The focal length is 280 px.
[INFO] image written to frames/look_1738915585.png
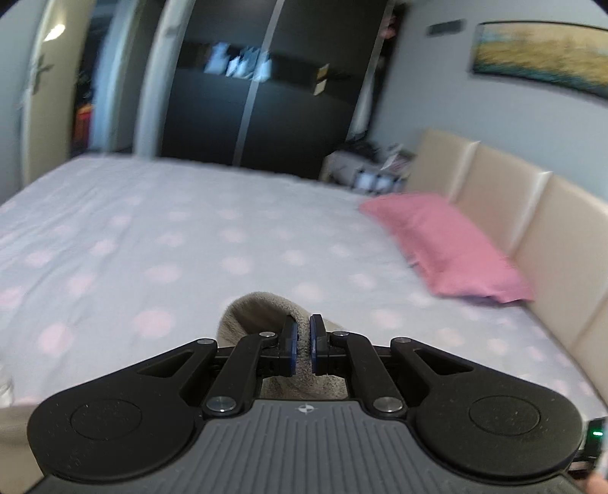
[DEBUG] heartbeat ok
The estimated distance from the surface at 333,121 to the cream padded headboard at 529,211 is 1.71 m.
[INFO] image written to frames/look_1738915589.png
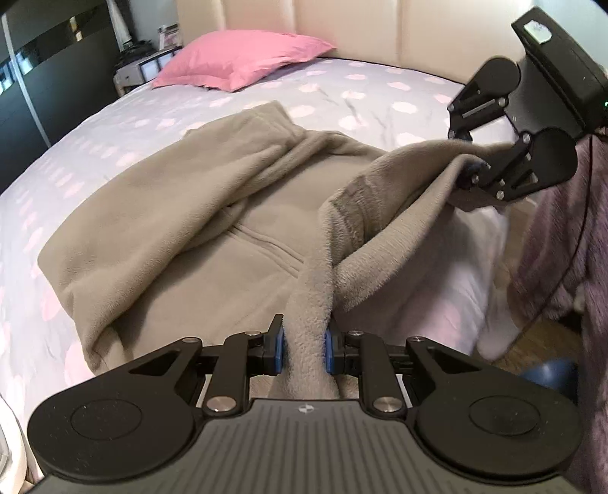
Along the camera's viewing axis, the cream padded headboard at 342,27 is 0.83 m out.
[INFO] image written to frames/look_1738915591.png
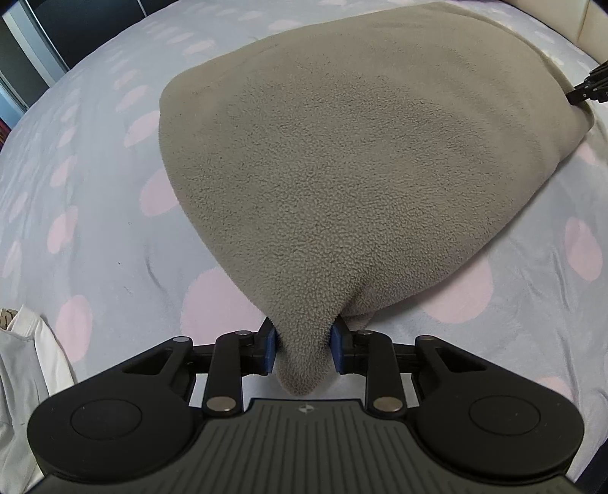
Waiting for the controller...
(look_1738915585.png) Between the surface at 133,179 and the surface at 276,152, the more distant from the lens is the surface at 276,152.
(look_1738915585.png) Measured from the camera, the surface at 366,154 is 2.02 m away.
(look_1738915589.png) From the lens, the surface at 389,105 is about 0.60 m away.
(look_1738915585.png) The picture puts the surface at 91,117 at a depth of 2.37 m.
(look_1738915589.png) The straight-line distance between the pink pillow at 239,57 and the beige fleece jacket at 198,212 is 0.81 m.
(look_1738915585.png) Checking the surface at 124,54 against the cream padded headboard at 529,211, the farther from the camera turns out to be the surface at 124,54.
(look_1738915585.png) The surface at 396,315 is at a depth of 0.64 m.
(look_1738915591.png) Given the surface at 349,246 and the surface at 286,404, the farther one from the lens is the surface at 349,246.
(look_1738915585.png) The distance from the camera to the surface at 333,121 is 2.15 m.
